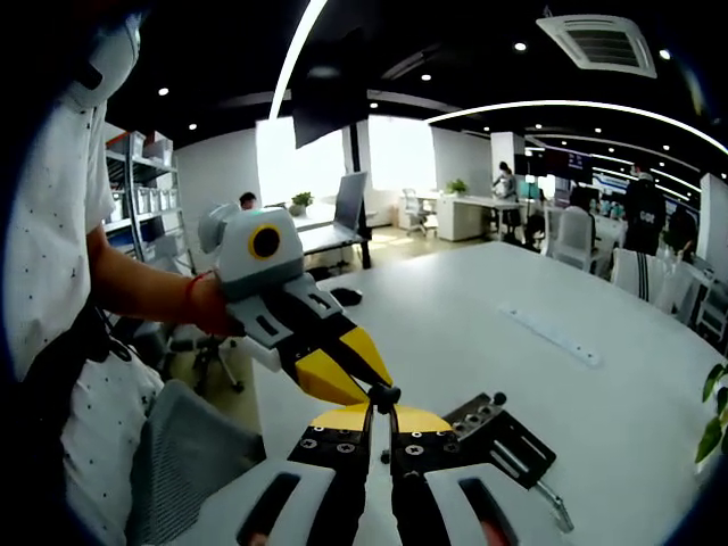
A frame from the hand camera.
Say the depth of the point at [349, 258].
From where the picture was taken, the point at [349, 258] is about 120.3 in away.
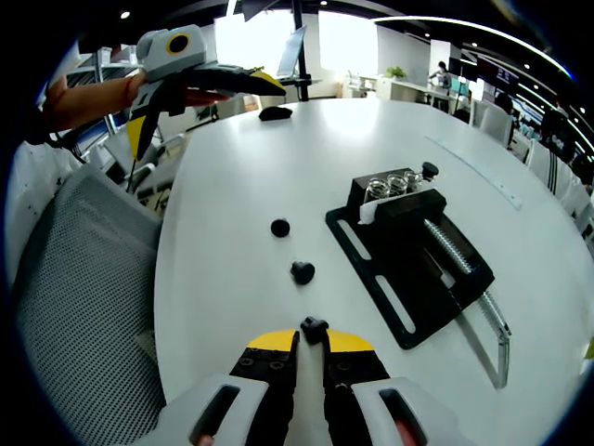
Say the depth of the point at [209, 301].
From where the picture was taken, the point at [209, 301] is about 5.9 in away.
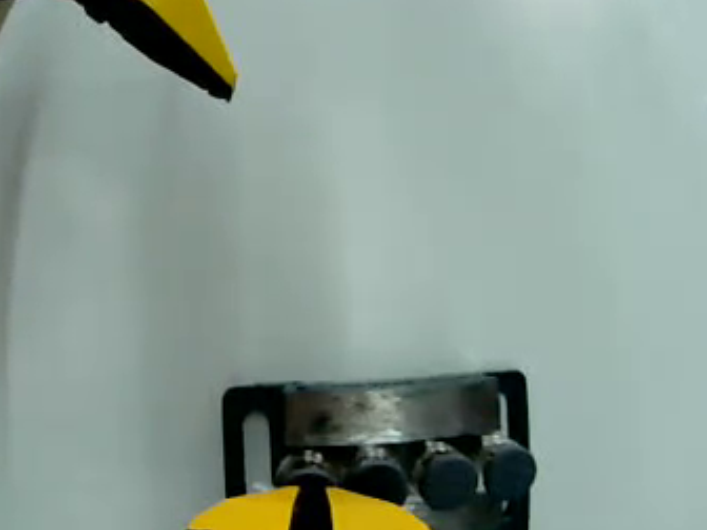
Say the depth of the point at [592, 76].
From where the picture was taken, the point at [592, 76] is about 10.2 in away.
